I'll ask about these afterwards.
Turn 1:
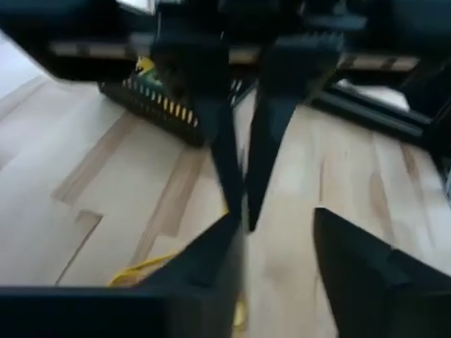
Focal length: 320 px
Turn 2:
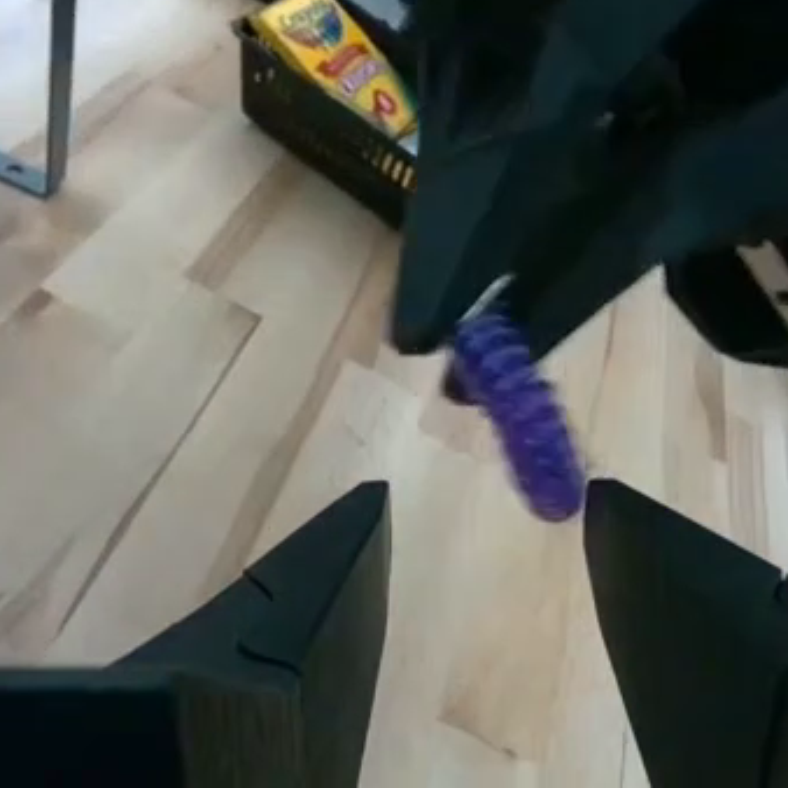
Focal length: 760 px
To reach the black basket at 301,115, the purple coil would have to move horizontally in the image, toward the left.
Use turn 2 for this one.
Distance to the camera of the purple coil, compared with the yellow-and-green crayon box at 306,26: closer.
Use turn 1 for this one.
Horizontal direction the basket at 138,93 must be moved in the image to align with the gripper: right.
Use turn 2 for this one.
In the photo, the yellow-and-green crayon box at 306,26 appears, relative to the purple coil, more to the left.
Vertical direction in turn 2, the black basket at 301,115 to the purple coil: down.
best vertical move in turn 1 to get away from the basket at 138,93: down
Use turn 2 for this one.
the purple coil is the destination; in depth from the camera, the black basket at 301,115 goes closer
